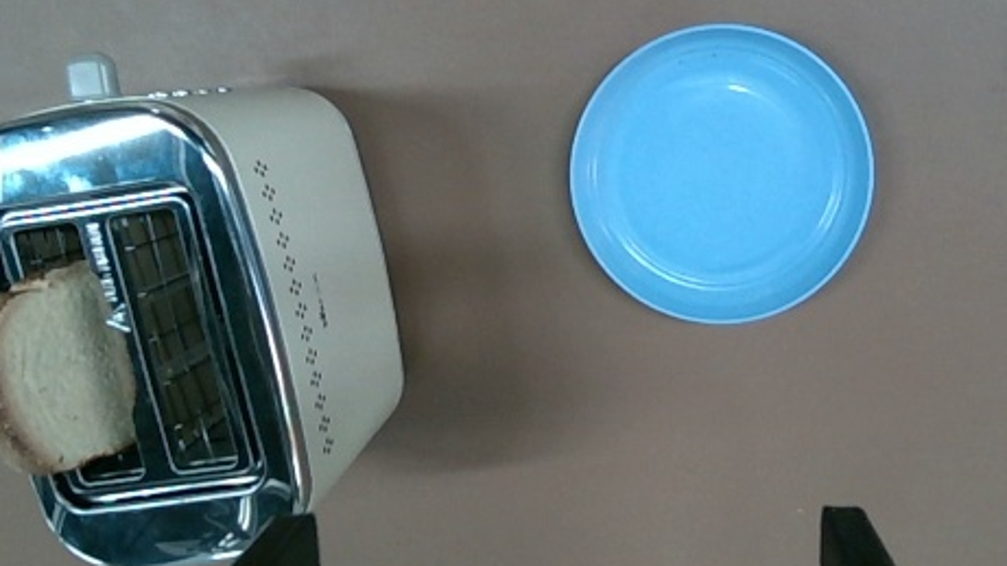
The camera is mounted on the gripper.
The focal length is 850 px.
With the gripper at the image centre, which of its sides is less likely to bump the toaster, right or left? right
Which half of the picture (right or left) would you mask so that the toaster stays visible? right
